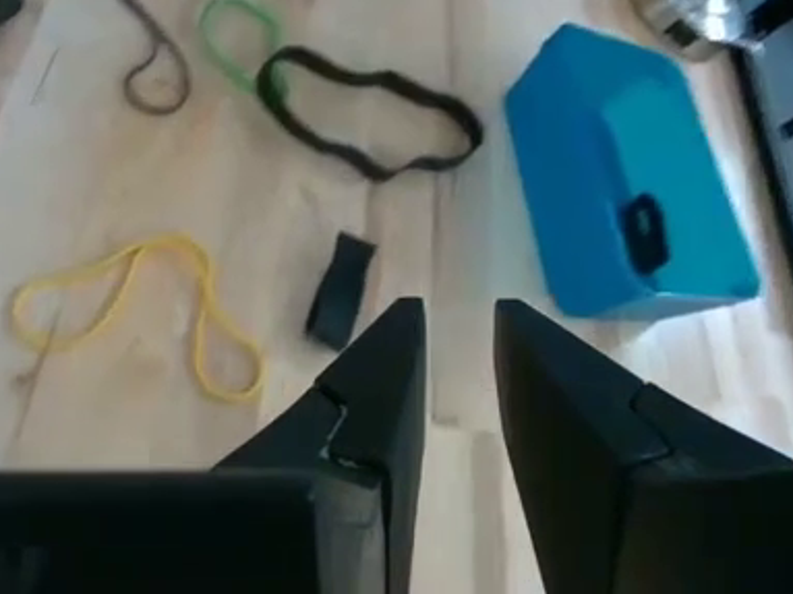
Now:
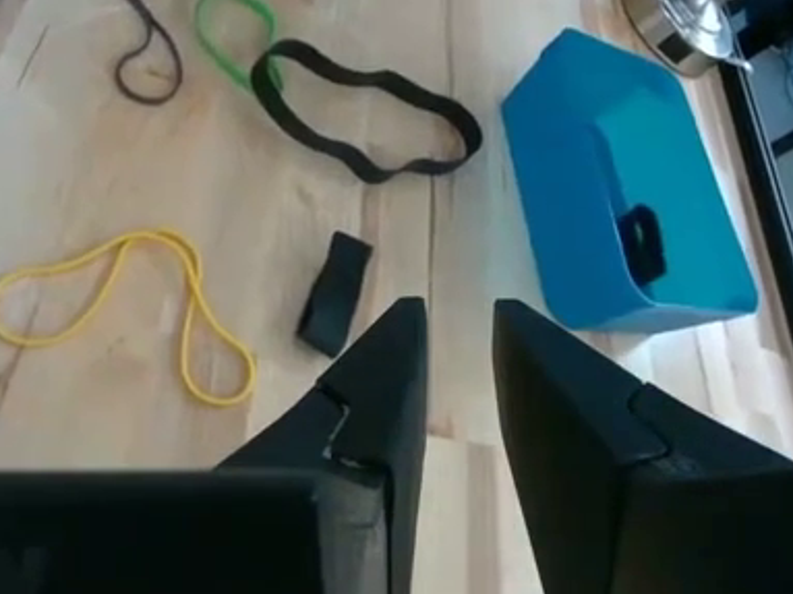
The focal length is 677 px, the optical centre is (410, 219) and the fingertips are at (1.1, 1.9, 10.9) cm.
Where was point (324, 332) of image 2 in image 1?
[330, 328]
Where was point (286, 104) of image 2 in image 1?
[290, 108]
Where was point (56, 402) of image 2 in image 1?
[80, 399]
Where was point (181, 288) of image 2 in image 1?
[193, 291]
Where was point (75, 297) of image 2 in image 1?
[94, 301]
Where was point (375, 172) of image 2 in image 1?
[379, 172]
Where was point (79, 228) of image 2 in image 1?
[96, 236]
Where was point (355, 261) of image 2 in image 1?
[359, 261]
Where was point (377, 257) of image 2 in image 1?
[381, 255]
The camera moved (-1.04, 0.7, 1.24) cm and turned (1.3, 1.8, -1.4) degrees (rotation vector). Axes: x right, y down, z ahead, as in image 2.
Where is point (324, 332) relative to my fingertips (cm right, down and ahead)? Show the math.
In image 1: (330, 328)
Lens distortion: small
Without the rotation = (330, 328) rotated by (-1.3, -1.8, 1.4) degrees = (305, 342)
Parallax in x = 305 - 324 = -19 px
Pixels from centre = 305 - 410 = -105 px
Depth = (focal length * move right - pixels from centre * move ahead) / parallax = (677 * (-1.04) - (-105) * 1.24) / (-19) = (-704.08 - (-130.2)) / (-19) = -573.88 / (-19) = 30.2 cm
Right of the camera = (x - centre x) * depth / focal length = (324 - 410) * 30.2 / 677 = -3.8 cm
Down from the camera = (y - centre y) * depth / focal length = (332 - 219) * 30.2 / 677 = 5.0 cm
Offset = (right, down, depth) - fingertips = (-3.8, 5.0, 30.2) - (1.1, 1.9, 10.9) = (-4.9, 3.1, 19.3) cm
Between the fingers? no
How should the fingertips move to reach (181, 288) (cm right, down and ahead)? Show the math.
In image 1: (193, 291)
Lens distortion: small
Without the rotation = (193, 291) rotated by (-1.3, -1.8, 1.4) degrees = (167, 302)
Parallax in x = 167 - 181 = -14 px
Pixels from centre = 167 - 410 = -243 px
Depth = (focal length * move right - pixels from centre * move ahead) / parallax = (677 * (-1.04) - (-243) * 1.24) / (-14) = (-704.08 - (-301.32)) / (-14) = -402.76 / (-14) = 28.8 cm
Right of the camera = (x - centre x) * depth / focal length = (181 - 410) * 28.8 / 677 = -9.7 cm
Down from the camera = (y - centre y) * depth / focal length = (288 - 219) * 28.8 / 677 = 2.9 cm
Offset = (right, down, depth) - fingertips = (-9.7, 2.9, 28.8) - (1.1, 1.9, 10.9) = (-10.8, 1.0, 17.9) cm
Between the fingers? no
